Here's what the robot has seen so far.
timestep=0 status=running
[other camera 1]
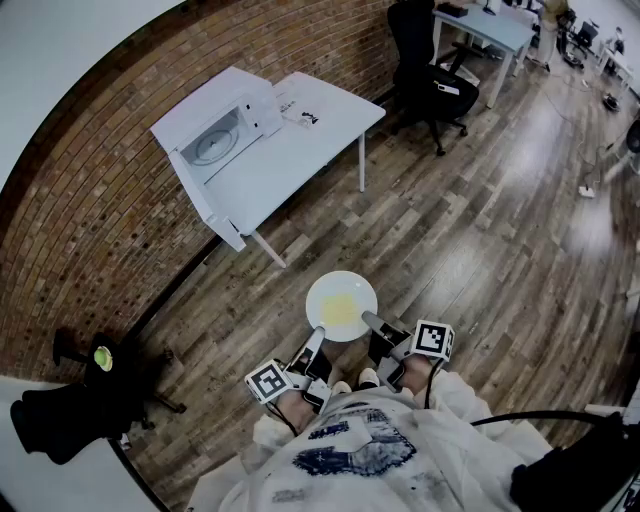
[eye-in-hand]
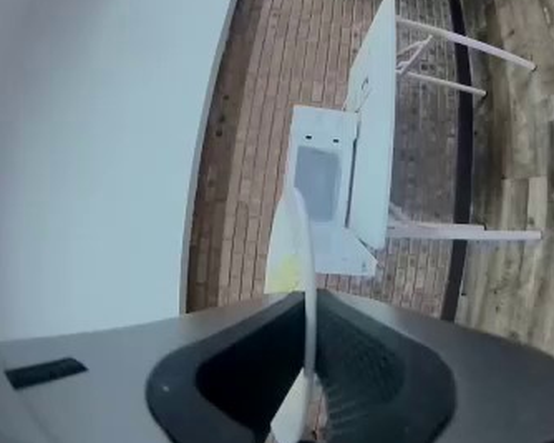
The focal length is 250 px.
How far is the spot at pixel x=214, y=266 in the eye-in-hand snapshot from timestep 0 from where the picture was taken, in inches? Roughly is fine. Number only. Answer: 50
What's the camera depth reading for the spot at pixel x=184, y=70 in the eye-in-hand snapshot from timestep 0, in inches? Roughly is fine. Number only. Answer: 41
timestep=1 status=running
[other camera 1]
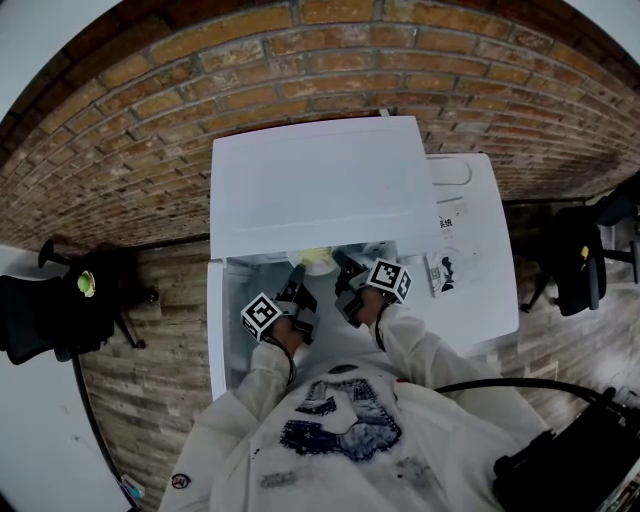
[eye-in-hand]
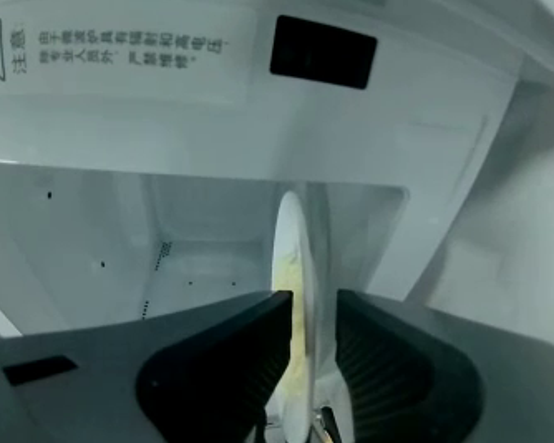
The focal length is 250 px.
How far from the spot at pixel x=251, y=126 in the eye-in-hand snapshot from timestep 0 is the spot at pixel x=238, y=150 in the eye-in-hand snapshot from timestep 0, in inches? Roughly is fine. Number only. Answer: 5
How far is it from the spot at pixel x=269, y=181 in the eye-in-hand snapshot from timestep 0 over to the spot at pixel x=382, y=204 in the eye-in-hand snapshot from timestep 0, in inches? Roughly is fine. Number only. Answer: 28
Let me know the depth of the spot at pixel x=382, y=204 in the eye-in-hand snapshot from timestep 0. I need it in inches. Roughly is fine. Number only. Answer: 23
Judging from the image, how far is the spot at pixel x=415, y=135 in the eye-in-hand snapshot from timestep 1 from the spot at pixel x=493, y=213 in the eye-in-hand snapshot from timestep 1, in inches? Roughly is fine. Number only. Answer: 2
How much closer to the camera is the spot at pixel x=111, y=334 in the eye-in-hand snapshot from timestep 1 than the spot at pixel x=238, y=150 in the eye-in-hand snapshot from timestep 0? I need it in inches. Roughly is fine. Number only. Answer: 45
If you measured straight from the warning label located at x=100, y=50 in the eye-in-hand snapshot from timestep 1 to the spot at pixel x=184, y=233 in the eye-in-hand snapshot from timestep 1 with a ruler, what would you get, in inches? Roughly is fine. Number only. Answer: 15
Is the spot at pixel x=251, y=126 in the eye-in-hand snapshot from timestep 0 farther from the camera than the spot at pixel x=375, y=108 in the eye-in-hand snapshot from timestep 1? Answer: yes
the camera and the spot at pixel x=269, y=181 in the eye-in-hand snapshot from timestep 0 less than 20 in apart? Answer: no
